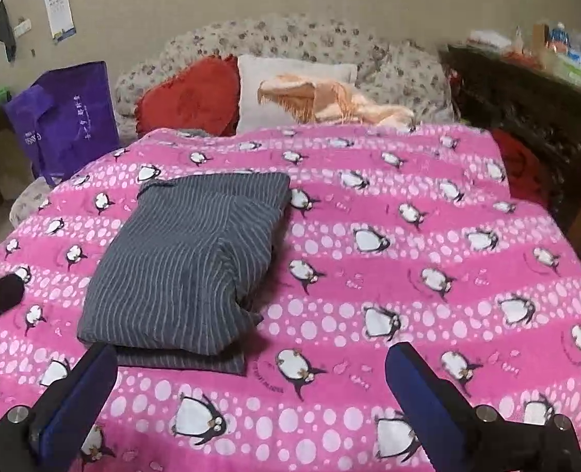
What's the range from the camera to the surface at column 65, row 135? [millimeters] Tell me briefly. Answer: I'd say 713 mm.
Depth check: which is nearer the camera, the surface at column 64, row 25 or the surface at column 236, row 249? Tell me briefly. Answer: The surface at column 236, row 249 is the nearer one.
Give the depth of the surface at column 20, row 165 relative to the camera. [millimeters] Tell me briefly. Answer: The depth is 1640 mm.
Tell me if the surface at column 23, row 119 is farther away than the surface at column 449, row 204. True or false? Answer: true
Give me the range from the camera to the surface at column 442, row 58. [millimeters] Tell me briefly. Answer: The camera is 1181 mm from the surface at column 442, row 58.
